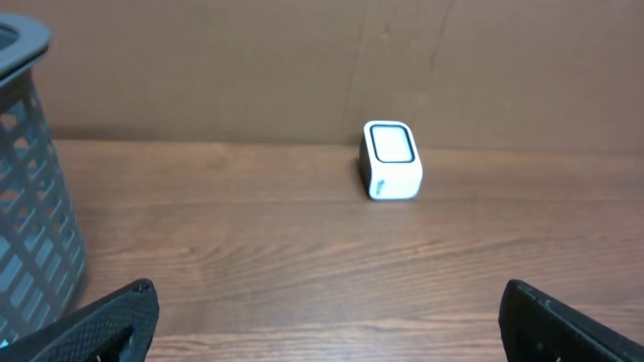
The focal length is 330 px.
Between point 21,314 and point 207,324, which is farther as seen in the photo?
point 207,324

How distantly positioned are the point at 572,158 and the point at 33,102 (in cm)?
95.4

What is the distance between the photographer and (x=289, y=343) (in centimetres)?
36.9

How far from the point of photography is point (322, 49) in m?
0.565

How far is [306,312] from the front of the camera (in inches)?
15.73

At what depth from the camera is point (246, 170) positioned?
1.927 feet

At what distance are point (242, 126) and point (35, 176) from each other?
39.9 centimetres

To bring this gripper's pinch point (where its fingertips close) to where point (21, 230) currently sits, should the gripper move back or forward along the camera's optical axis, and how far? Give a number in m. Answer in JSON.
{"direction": "forward", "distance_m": 0.159}

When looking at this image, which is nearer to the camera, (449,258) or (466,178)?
(449,258)

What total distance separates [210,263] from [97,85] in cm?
39.4

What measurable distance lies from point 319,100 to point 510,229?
40.9 cm

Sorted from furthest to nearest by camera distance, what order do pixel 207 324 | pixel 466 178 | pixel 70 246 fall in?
pixel 466 178, pixel 207 324, pixel 70 246

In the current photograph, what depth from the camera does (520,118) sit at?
0.698 meters

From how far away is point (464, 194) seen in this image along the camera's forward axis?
2.000ft

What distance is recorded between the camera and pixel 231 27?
52.8 centimetres

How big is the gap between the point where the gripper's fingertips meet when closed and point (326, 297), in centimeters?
34.3

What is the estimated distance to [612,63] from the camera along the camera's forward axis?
0.638 metres

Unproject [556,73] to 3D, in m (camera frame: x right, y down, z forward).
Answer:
(0.463, -0.214, 0.640)

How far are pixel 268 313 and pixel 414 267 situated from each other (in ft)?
0.702

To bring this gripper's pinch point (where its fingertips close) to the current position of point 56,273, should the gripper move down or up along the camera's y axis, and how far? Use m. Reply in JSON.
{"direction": "down", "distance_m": 0.053}

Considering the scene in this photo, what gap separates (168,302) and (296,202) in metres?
0.235

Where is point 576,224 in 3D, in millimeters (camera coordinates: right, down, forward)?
(454, 77, 580)

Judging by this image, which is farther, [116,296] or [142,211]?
[142,211]

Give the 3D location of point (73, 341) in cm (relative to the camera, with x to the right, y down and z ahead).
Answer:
(-4.9, 3.1, 6.3)

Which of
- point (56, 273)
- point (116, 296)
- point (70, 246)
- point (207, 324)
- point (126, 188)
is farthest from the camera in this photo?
point (126, 188)

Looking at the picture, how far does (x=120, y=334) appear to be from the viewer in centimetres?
7.6

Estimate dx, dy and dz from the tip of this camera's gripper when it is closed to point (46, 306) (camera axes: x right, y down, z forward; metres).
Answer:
(-0.251, 0.080, 0.200)
